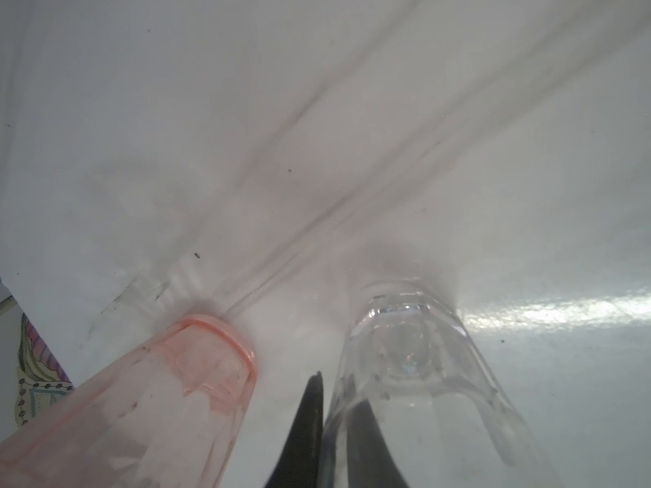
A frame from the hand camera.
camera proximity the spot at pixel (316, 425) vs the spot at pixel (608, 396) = The spot at pixel (316, 425).
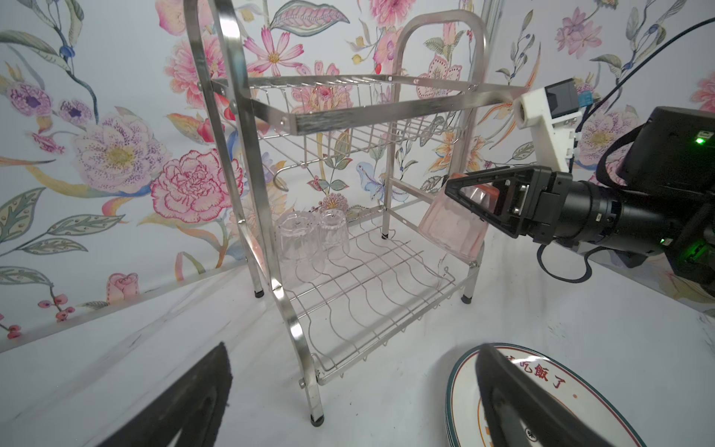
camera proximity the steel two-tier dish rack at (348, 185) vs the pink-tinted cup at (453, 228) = The pink-tinted cup.
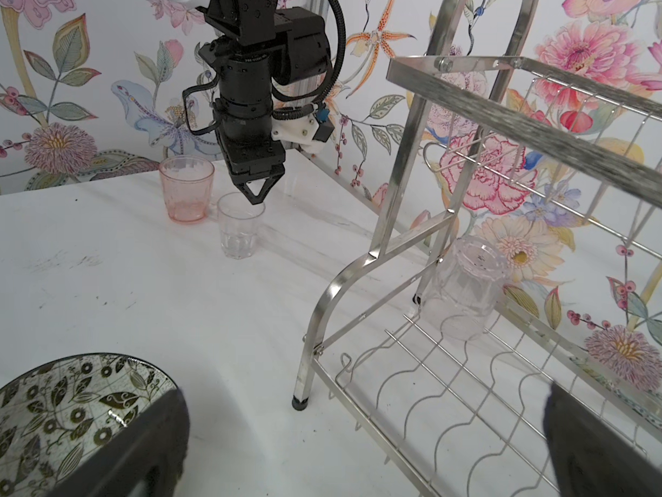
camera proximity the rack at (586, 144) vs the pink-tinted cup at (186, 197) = The rack.
